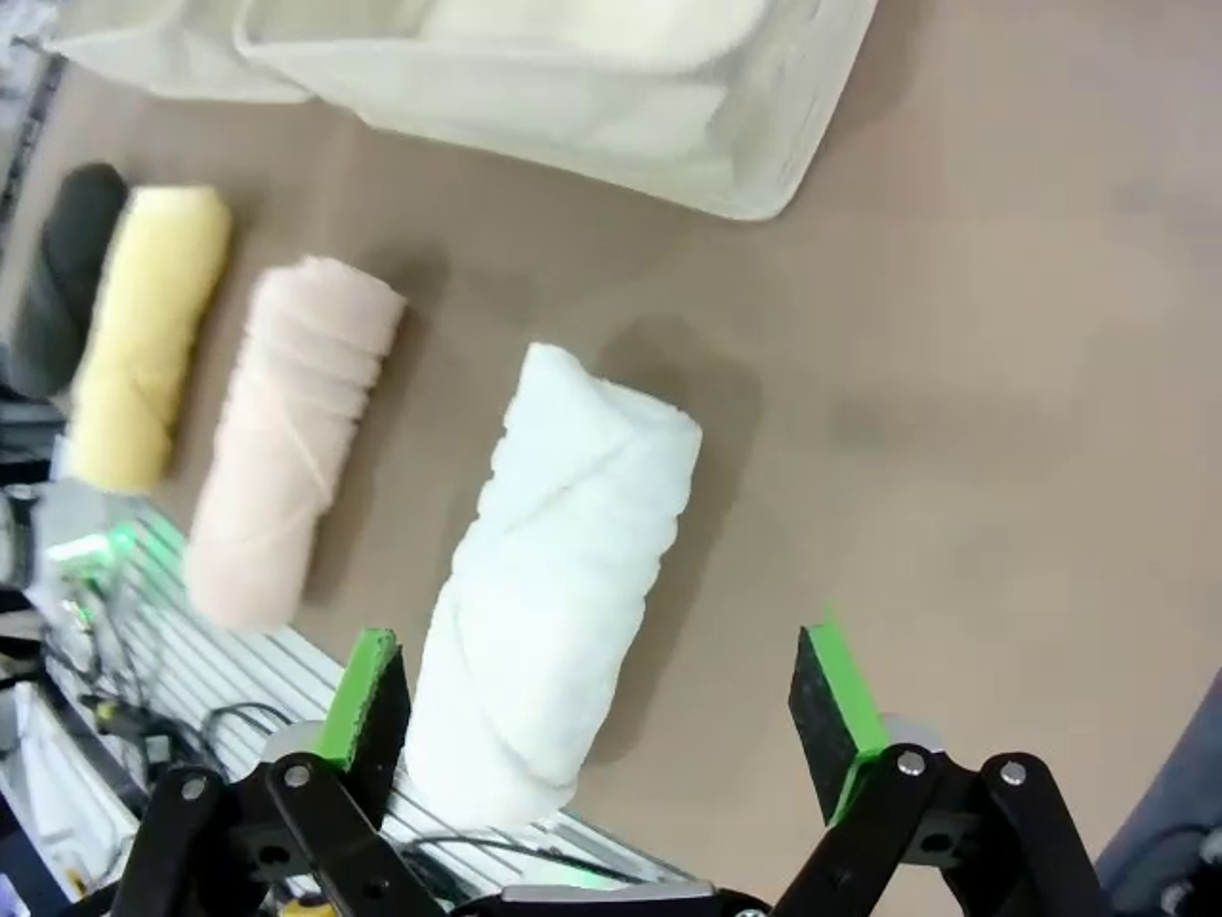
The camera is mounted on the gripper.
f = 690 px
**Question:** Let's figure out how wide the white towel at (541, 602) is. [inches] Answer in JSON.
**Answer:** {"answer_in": 3.2}

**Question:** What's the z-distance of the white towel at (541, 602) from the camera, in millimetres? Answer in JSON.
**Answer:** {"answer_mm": 268}

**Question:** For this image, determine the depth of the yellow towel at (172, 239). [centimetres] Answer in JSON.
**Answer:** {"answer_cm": 37.1}

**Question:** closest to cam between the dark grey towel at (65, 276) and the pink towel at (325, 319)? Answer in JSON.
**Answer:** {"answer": "pink towel"}

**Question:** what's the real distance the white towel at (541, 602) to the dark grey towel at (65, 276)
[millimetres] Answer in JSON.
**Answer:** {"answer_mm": 506}

